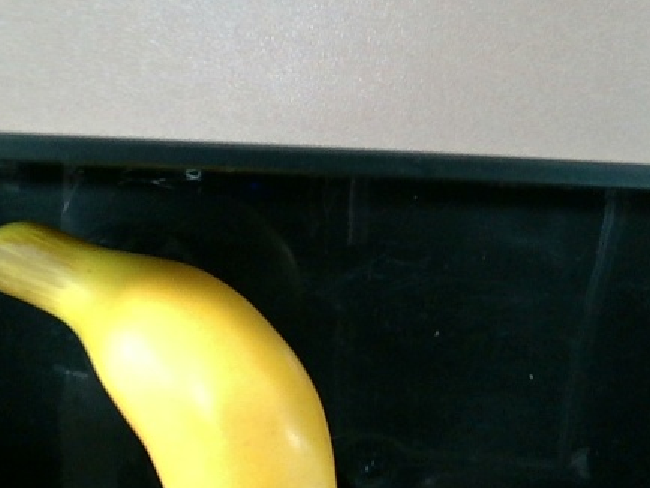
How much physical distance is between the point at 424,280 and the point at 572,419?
83mm

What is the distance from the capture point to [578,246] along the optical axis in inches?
7.88

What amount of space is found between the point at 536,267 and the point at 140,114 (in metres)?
0.139

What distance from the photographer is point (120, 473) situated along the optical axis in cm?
20.5

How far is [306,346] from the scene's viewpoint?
0.199m

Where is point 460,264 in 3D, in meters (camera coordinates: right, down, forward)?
(0.046, 0.007, 0.198)

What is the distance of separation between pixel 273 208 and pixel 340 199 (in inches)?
0.86

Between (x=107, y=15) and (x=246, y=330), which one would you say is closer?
(x=246, y=330)

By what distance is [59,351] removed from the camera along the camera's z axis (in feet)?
0.632

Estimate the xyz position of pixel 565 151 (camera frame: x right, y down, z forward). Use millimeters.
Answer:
(79, -30, 195)

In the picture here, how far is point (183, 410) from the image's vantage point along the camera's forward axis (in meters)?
0.115

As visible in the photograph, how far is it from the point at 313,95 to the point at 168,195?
0.055 m

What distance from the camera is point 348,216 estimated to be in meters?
0.190

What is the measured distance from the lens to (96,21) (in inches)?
6.81

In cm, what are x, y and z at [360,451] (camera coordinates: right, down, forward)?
(1.3, 7.7, 21.1)

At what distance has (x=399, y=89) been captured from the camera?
186 mm

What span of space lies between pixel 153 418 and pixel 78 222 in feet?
0.294

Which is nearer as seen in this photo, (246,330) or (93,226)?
(246,330)

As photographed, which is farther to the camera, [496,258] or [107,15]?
[496,258]

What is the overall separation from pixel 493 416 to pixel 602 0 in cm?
14.3

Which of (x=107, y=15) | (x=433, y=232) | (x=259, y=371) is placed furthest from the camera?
(x=433, y=232)

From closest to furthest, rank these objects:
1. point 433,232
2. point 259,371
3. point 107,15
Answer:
point 259,371
point 107,15
point 433,232

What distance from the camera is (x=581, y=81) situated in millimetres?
190
